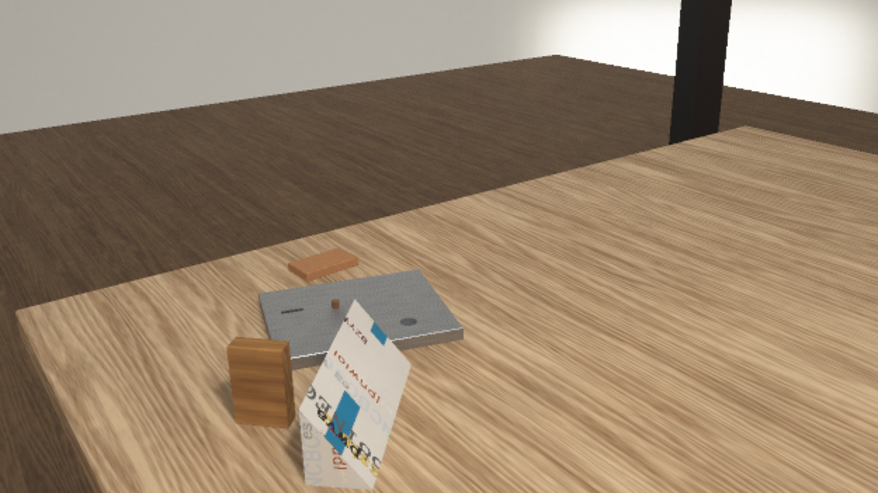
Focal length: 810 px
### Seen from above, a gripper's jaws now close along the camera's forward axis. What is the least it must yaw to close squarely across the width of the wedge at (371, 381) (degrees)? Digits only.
83

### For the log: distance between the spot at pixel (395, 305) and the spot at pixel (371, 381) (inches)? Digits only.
6

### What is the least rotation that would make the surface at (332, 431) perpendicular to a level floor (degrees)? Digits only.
38

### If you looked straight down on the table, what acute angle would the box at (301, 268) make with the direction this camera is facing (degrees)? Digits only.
51

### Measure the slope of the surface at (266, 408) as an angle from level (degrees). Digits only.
90

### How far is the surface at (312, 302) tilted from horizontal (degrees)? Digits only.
0

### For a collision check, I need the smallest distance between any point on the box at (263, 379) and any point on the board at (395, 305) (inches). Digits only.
2

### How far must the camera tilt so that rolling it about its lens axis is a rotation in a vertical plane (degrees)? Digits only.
23

